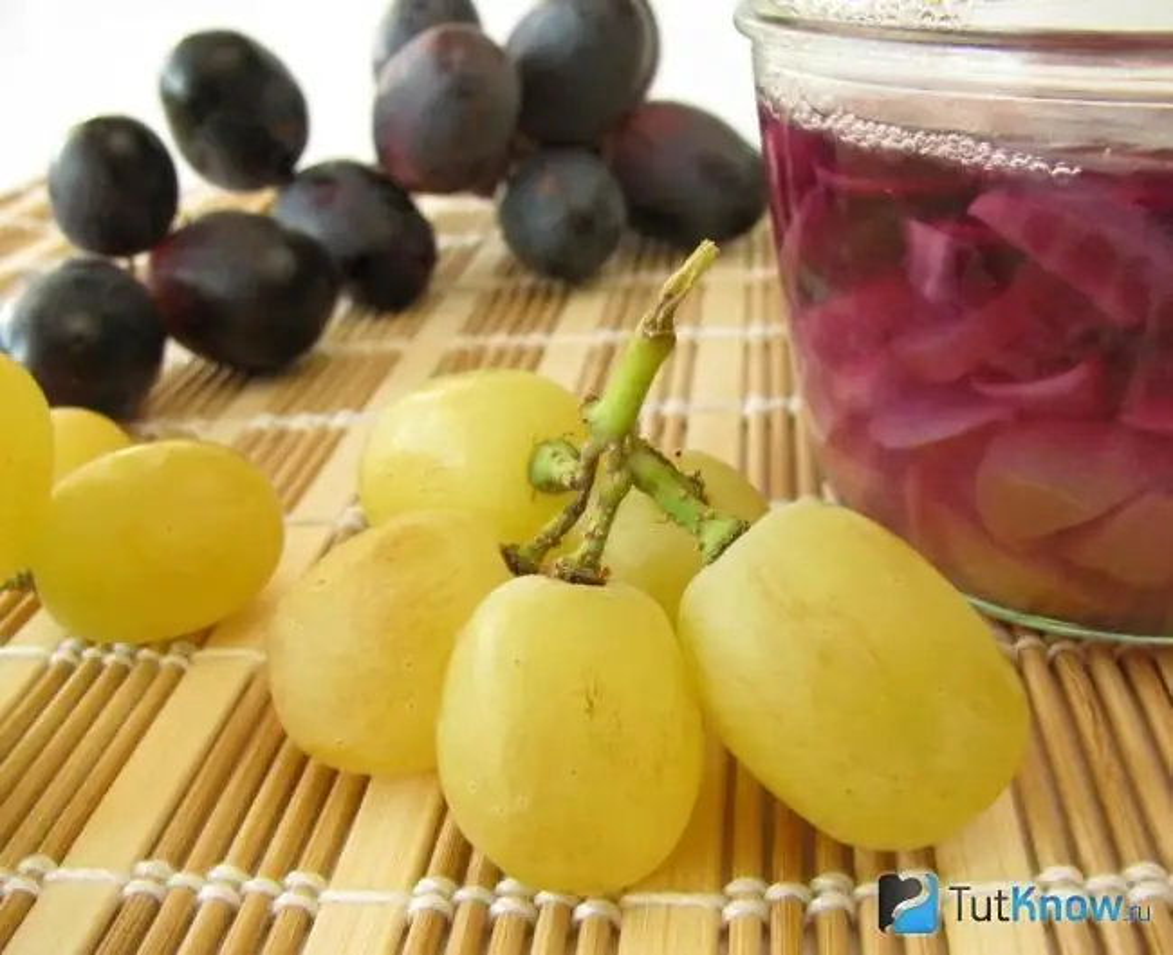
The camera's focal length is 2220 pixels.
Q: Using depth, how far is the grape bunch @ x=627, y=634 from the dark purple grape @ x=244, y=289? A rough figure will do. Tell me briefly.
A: About 4 in.
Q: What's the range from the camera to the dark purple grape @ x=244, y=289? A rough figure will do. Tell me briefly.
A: Maybe 10 in.
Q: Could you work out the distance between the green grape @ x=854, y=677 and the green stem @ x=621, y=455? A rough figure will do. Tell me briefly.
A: Best guess: 1 in.
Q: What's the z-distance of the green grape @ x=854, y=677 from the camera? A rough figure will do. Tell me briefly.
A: 6 in.
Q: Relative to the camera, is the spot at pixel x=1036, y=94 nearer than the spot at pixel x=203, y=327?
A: yes
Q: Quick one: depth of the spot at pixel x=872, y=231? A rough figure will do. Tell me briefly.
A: 7 in, roughly.
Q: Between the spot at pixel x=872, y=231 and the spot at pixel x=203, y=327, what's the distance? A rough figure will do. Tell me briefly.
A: Straight line: 4 in.
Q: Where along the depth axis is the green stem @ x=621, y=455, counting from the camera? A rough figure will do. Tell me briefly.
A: 7 in or so.
